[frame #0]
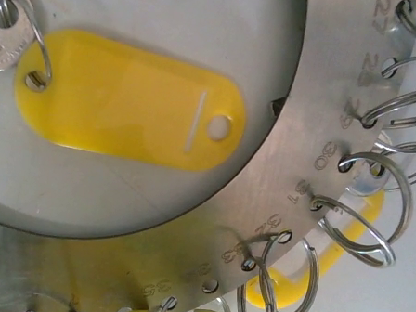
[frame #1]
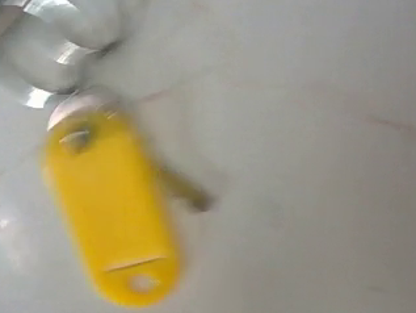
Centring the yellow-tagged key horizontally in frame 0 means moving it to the right.
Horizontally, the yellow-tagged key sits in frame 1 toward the left.
